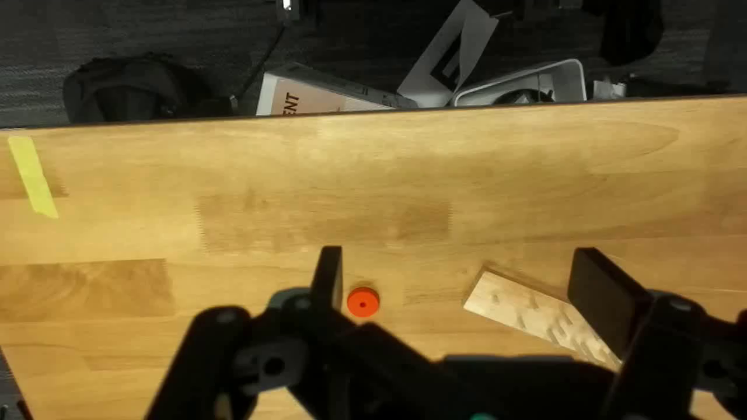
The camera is 0.43 m above the table.
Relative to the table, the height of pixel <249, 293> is 0.00 m.
